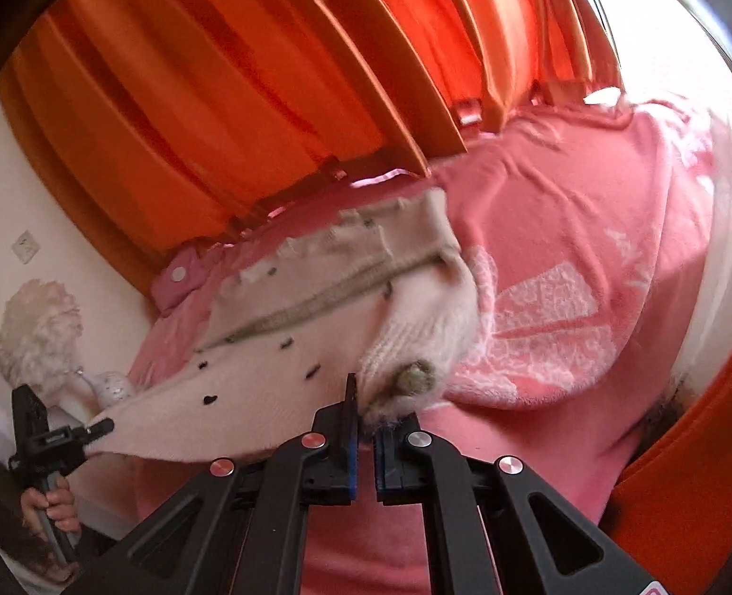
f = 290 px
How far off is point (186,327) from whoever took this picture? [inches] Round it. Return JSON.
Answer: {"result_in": 24}
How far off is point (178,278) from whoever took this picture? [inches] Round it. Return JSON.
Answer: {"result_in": 30}
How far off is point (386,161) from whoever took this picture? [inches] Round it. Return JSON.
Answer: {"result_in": 26}
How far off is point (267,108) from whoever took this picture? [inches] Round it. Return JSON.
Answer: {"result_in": 22}
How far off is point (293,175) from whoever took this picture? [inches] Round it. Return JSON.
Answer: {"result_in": 29}
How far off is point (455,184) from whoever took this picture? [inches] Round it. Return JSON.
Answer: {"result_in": 20}
